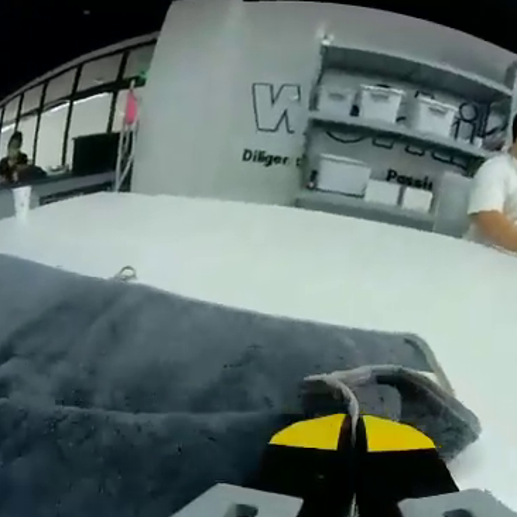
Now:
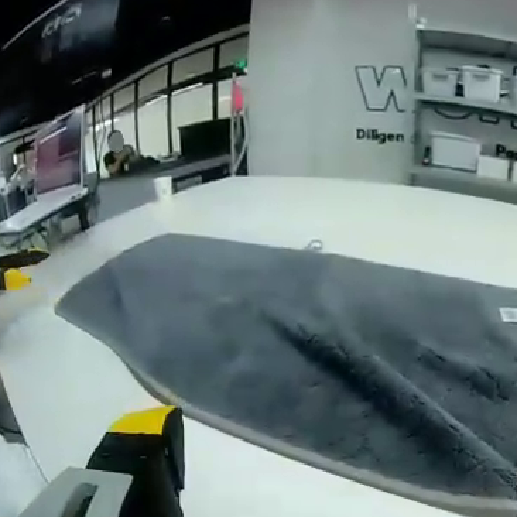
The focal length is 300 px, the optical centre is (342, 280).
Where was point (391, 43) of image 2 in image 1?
[293, 61]
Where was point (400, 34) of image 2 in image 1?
[304, 53]
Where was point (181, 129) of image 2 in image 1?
[76, 140]
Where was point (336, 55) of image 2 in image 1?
[236, 71]
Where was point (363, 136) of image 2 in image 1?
[250, 157]
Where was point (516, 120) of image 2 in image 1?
[411, 145]
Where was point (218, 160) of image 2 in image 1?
[102, 176]
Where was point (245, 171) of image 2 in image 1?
[127, 189]
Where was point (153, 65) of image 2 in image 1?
[63, 67]
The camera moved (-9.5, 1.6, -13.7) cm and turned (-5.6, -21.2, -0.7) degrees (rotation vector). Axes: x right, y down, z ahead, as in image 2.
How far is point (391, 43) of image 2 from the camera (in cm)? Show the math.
Same point in image 1: (293, 61)
Lens distortion: too large to triangulate
Depth ~ 206.7 cm
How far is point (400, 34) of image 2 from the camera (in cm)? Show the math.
Same point in image 1: (304, 53)
Lens distortion: too large to triangulate
Depth ~ 200.1 cm
